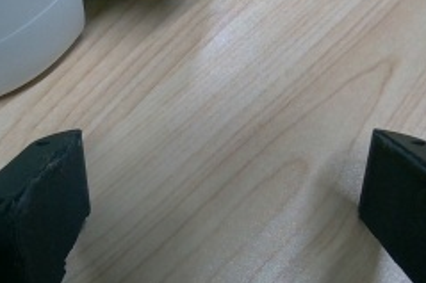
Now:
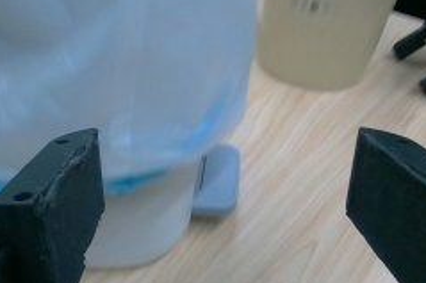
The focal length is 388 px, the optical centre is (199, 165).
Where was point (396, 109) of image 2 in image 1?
out of view
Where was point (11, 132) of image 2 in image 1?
out of view
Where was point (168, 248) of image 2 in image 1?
[29, 65]
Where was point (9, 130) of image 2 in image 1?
out of view
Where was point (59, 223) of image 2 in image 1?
on the gripper
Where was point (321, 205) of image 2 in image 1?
out of view
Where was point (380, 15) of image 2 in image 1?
out of view
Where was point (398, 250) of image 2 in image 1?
on the gripper
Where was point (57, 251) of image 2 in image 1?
on the gripper
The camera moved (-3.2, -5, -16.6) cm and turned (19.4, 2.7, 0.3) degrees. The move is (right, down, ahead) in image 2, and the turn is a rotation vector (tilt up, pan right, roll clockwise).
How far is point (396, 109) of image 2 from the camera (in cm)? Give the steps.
Same point in image 1: out of view, so can't triangulate
Depth by eye ≈ 43.3 cm
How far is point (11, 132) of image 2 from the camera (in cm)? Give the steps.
Same point in image 1: out of view, so can't triangulate
Depth by eye ≈ 15.6 cm
